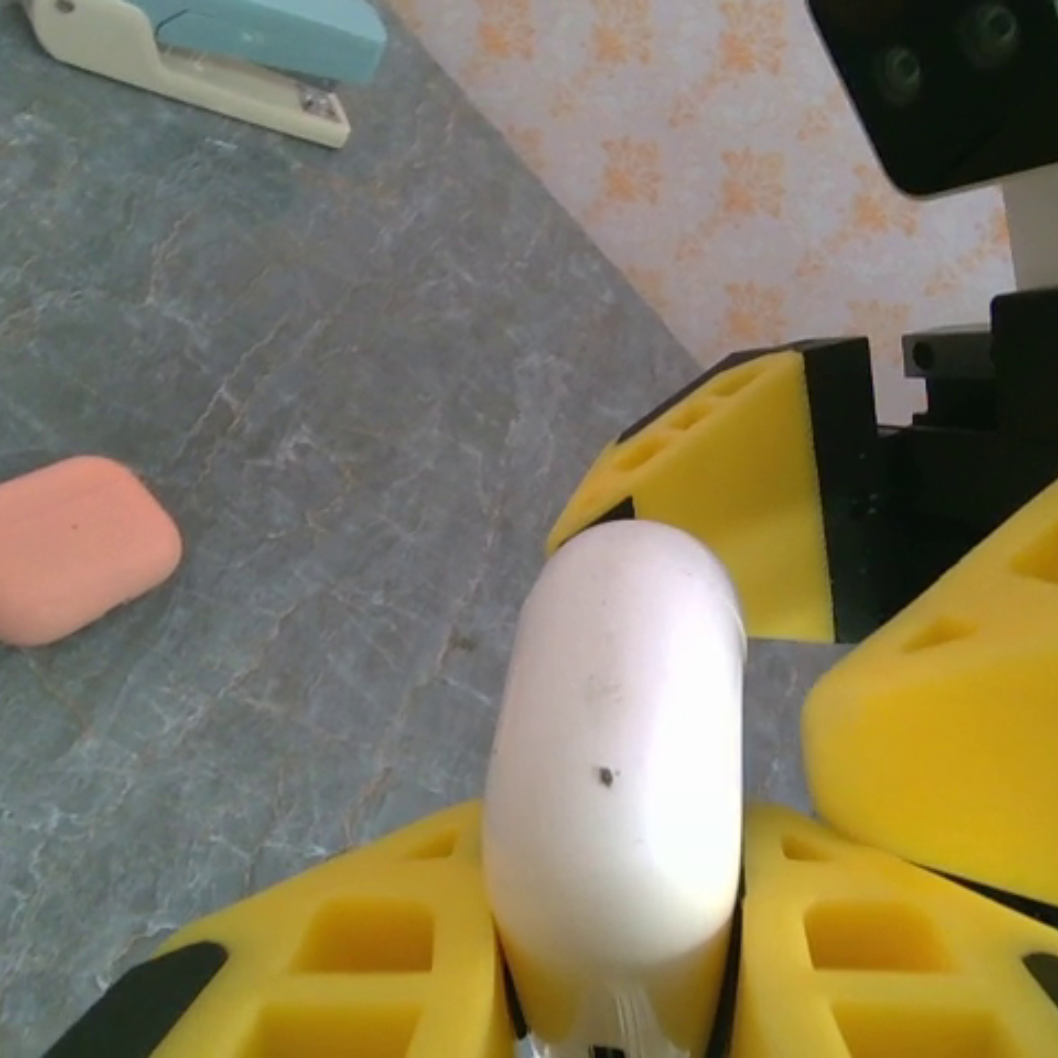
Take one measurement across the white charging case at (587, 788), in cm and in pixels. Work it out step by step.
True size ~ 2.0 cm
Opposite edges: (486, 787), (741, 792)
Size in pixels = sqrt((741 - 486)**2 + (792 - 787)**2) = 255 px
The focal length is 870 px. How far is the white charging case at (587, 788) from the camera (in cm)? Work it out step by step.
Depth = focal length * true size / size in pixels = 870 * 2.0 / 255 = 6.8 cm
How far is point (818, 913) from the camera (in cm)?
6.7
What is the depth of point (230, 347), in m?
0.338
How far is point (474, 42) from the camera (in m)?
0.653
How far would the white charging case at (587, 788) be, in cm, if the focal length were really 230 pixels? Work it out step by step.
Depth = focal length * true size / size in pixels = 230 * 2.0 / 255 = 1.8 cm
